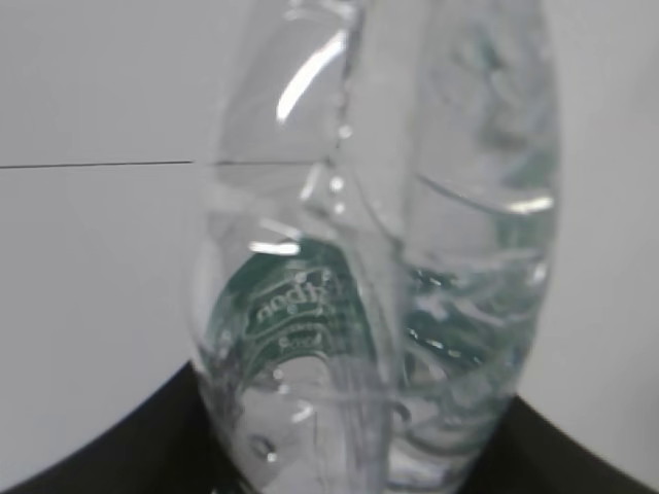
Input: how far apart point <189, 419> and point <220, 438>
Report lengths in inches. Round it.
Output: about 1 inch
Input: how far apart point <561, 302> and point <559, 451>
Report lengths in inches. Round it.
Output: about 12 inches
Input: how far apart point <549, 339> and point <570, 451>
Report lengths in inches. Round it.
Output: about 13 inches
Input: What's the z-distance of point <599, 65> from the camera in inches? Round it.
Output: about 12 inches
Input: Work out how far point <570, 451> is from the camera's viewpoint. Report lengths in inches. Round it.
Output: about 3 inches
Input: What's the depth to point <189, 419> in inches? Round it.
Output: about 3 inches
